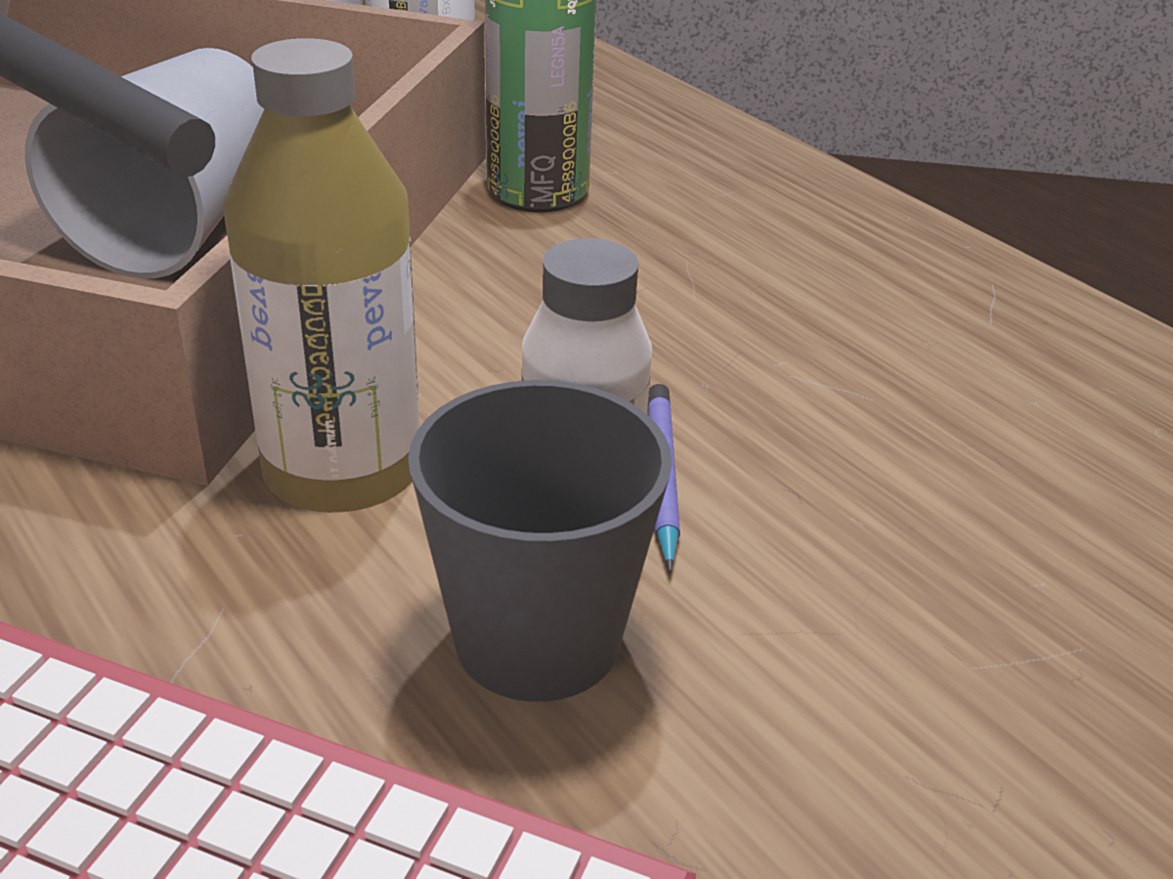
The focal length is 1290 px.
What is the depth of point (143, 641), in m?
0.408
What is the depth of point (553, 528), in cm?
42.1
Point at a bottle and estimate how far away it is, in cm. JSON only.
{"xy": [323, 287], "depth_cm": 40.6}
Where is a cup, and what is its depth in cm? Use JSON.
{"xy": [539, 481], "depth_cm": 41.3}
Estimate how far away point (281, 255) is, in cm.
40.0
